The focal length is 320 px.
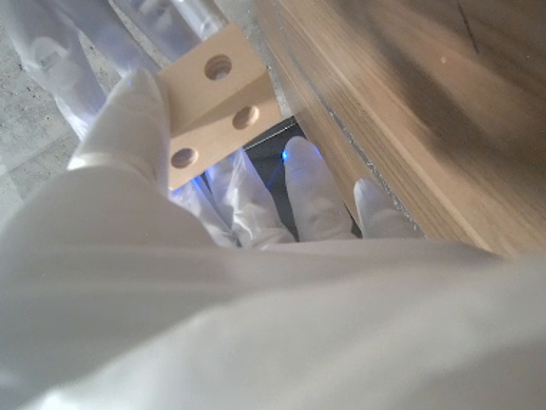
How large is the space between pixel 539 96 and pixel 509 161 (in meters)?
0.036

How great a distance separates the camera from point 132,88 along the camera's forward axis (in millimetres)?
109

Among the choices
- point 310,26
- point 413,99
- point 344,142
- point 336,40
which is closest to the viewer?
point 413,99

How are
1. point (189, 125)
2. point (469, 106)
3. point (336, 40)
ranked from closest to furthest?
1. point (189, 125)
2. point (469, 106)
3. point (336, 40)

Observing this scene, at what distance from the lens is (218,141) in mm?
137

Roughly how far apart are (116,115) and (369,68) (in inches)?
8.41

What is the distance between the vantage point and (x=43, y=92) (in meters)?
0.653

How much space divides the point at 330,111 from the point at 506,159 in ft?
0.984

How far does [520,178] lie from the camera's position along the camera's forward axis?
14.6 cm

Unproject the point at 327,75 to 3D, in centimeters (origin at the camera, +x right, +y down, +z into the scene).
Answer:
(6.2, -13.6, 37.4)

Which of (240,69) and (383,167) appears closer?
(240,69)

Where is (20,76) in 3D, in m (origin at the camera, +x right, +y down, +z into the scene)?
(-0.491, -0.228, 0.621)

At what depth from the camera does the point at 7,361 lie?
46mm

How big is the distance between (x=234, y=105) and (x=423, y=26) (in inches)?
4.36

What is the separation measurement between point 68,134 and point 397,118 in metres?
0.743

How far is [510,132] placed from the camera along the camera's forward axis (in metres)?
0.141

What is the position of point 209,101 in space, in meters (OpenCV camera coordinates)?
(-0.025, -0.038, 0.127)

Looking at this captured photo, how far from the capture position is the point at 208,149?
0.450ft

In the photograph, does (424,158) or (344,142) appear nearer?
(424,158)

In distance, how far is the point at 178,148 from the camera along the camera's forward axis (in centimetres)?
13.0

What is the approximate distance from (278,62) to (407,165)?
48.6cm

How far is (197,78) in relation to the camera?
0.130 metres

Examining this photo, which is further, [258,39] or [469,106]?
[258,39]
